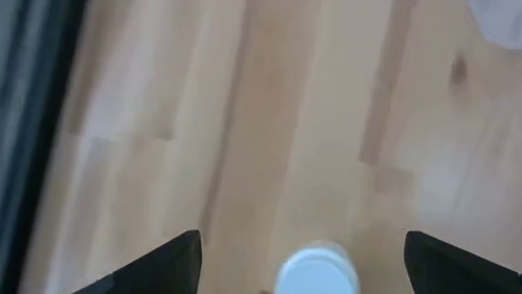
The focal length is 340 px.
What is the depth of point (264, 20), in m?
0.260
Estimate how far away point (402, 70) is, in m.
0.237
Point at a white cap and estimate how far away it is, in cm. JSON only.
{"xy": [318, 282], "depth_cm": 16.8}
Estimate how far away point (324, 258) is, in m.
0.173
